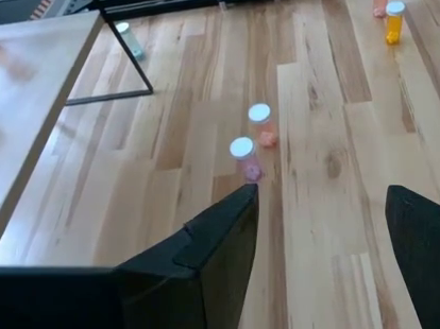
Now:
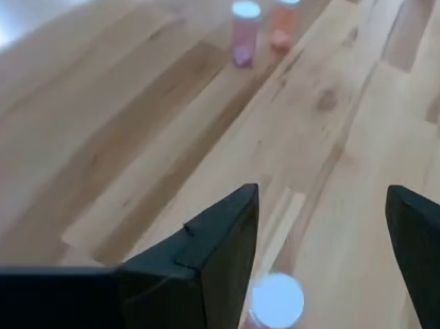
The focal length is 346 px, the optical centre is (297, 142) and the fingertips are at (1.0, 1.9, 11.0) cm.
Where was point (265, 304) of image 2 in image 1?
out of view
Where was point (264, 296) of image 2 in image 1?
out of view
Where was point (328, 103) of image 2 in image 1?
[335, 167]
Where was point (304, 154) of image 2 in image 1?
[346, 220]
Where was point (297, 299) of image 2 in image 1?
out of view
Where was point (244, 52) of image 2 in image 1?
[253, 168]
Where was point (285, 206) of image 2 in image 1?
[360, 269]
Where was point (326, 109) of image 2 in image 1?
[337, 173]
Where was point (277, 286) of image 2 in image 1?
out of view
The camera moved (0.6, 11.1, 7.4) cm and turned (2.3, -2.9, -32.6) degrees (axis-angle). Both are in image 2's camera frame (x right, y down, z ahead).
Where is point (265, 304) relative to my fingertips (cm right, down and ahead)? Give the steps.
Match in image 1: out of view, so can't triangulate
Estimated depth ≈ 16.5 cm
Right of the camera = (x - centre x) * depth / focal length = (265 - 297) * 16.5 / 346 = -1.5 cm
Down from the camera = (y - centre y) * depth / focal length = (304 - 142) * 16.5 / 346 = 7.7 cm
Offset = (right, down, depth) - fingertips = (-1.5, 7.7, 16.5) - (1.0, 1.9, 11.0) = (-2.5, 5.8, 5.5) cm
Between the fingers? no
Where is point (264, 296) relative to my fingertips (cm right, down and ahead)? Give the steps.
Match in image 1: out of view, so can't triangulate
Estimated depth ≈ 16.7 cm
Right of the camera = (x - centre x) * depth / focal length = (264 - 297) * 16.7 / 346 = -1.6 cm
Down from the camera = (y - centre y) * depth / focal length = (296 - 142) * 16.7 / 346 = 7.4 cm
Offset = (right, down, depth) - fingertips = (-1.6, 7.4, 16.7) - (1.0, 1.9, 11.0) = (-2.6, 5.5, 5.7) cm
Between the fingers? no
